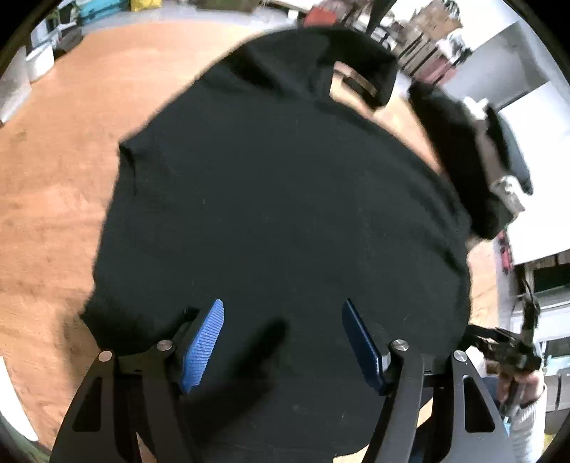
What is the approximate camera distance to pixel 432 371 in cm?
6.1

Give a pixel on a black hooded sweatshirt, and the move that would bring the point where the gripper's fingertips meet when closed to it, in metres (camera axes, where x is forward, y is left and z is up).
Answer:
[278, 199], offset (0.034, 0.004, 0.072)

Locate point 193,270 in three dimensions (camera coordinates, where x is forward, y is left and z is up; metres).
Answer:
(0.136, 0.060, -0.015)

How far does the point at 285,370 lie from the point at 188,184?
153mm

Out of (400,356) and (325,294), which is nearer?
(400,356)

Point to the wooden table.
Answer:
(53,160)

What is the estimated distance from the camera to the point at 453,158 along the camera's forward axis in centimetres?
32.9

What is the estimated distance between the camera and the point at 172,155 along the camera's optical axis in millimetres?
147

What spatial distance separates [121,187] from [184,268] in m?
0.087

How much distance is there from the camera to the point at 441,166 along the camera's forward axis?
1.053 ft

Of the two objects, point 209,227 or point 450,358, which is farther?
point 209,227

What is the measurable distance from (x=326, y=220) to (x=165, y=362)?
148 mm

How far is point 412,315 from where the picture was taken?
0.593 ft

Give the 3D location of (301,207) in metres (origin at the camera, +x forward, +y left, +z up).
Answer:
(0.168, -0.014, 0.032)

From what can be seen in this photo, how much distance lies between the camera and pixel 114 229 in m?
0.125

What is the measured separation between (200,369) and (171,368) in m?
0.018

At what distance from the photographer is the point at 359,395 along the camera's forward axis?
139mm

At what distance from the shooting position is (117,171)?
13.2 cm
